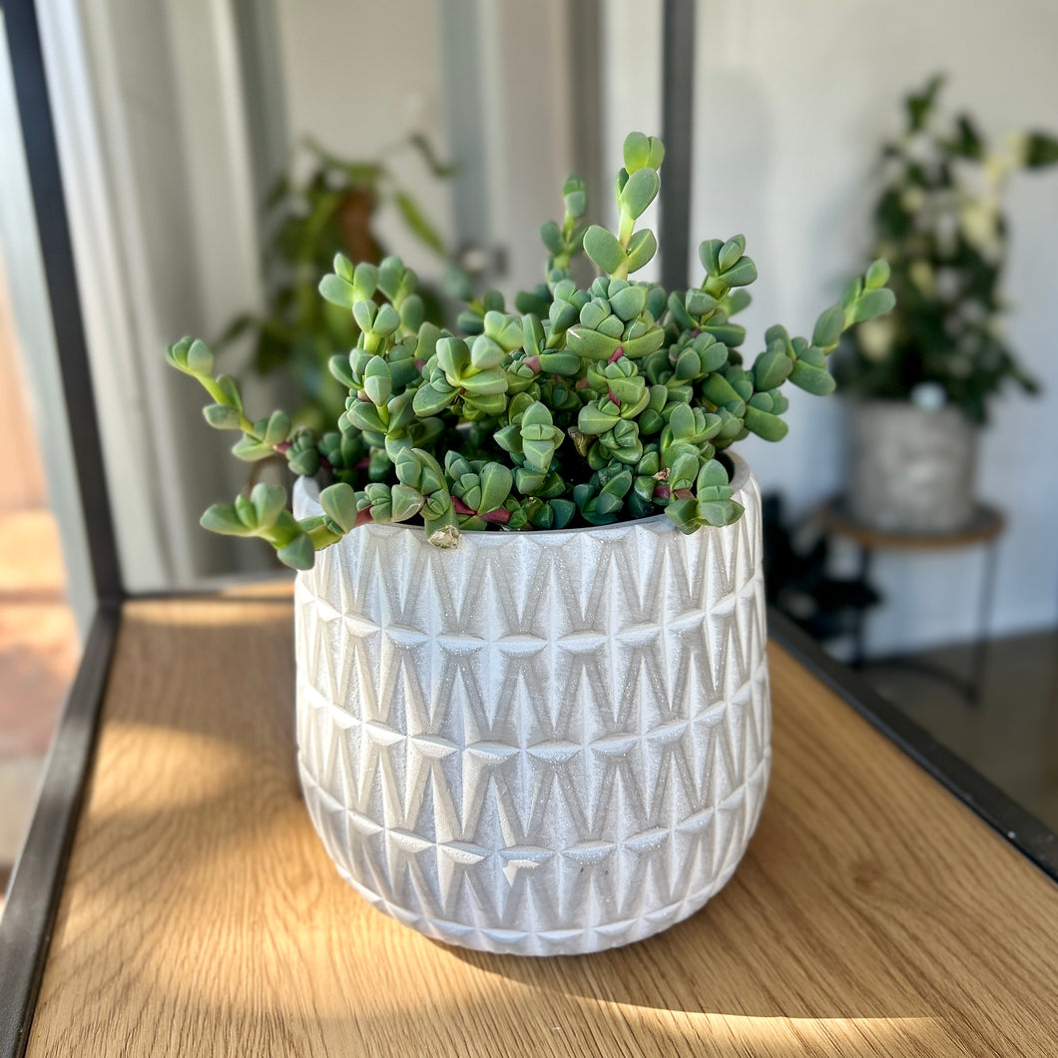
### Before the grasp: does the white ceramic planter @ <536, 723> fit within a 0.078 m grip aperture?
no

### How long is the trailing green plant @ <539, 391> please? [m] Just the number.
0.211

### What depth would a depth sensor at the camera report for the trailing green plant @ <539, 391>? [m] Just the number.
0.472

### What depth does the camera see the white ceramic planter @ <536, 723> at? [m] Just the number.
0.448

